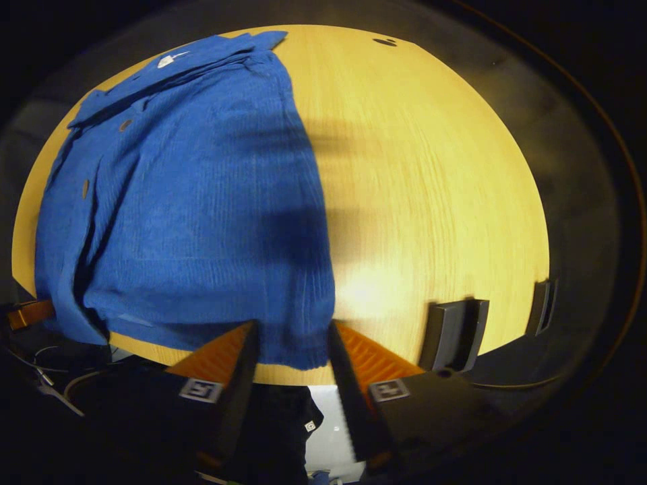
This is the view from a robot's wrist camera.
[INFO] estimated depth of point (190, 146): 14.4 centimetres.
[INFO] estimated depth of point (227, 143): 14.7 centimetres.
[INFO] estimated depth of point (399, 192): 15.8 centimetres.
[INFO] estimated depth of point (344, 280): 14.3 centimetres.
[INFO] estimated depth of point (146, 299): 12.0 centimetres.
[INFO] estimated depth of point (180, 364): 7.3 centimetres.
